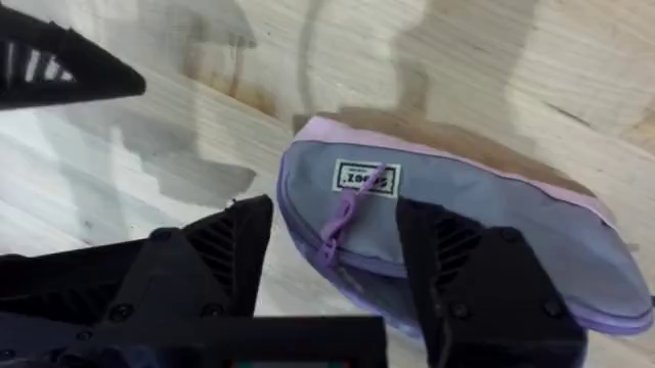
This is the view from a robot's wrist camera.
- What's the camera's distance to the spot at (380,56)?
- The depth of the spot at (380,56) is 24.2 centimetres.
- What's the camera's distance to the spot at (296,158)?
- The depth of the spot at (296,158) is 23.7 centimetres.
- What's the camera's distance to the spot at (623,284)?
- The depth of the spot at (623,284) is 18.9 centimetres.
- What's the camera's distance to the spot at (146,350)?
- The depth of the spot at (146,350) is 9.8 centimetres.
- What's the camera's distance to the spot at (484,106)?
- The depth of the spot at (484,106) is 24.1 centimetres.
